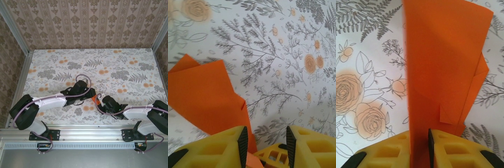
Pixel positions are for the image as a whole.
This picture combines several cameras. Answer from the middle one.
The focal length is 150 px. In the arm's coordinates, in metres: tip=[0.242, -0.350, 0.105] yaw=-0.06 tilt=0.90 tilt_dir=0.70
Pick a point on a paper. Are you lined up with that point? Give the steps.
Paper: at (200, 97)
Spot straight below the gripper: (213, 117)
Gap right in the image: about -0.015 m
Gap up in the image: about 0.023 m
Image right, in the arm's axes = (cos(yaw), sin(yaw)) = (cos(-0.06), sin(-0.06)) = (0.998, -0.060)
Image up, in the arm's axes = (-sin(yaw), cos(yaw)) = (0.060, 0.998)
Move = gap right * image right + gap up * image up = -0.015 * (0.998, -0.060) + 0.023 * (0.060, 0.998) = (-0.014, 0.024) m
Goal = tip + move = (0.242, -0.350) + (-0.014, 0.024) = (0.228, -0.326) m
Length of the move = sqrt((-0.014)^2 + 0.024^2) = 0.028 m
Lined up (within 0.02 m)? 0.028 >= 0.02, so no
